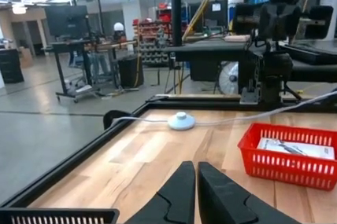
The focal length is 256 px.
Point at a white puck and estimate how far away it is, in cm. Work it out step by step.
Location: (179, 121)
Edge pixels: (168, 120), (194, 120)
Apparent span = 194 − 168 = 26 px
Real span ≈ 7.0 cm
Distance = focal length × real span / apparent span = 256 × 7.0 / 26 = 68.9 cm
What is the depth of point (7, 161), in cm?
208.9
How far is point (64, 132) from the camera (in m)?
2.539
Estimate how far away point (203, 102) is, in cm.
79.3
